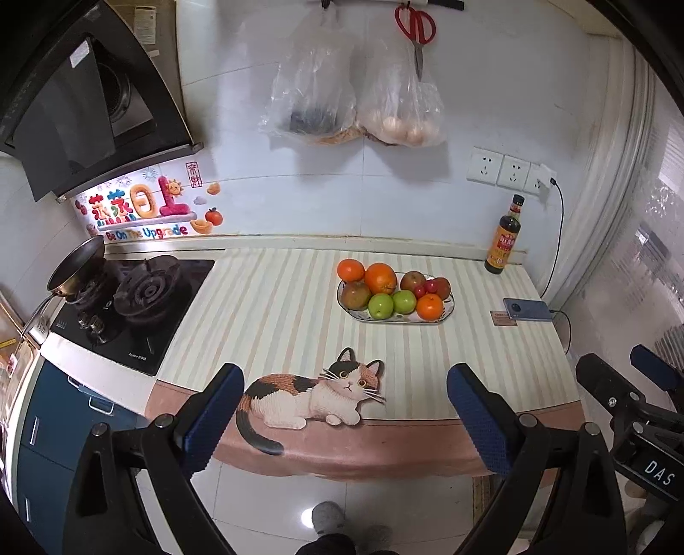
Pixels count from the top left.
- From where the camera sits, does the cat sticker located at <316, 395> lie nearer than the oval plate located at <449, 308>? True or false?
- True.
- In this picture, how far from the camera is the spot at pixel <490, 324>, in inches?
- 22.2 in.
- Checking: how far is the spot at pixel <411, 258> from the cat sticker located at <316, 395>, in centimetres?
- 46.9 cm.
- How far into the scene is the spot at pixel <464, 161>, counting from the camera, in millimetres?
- 536 mm.
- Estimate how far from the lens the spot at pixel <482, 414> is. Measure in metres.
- 0.080 m.
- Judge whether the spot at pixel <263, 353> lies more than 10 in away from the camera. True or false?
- True.
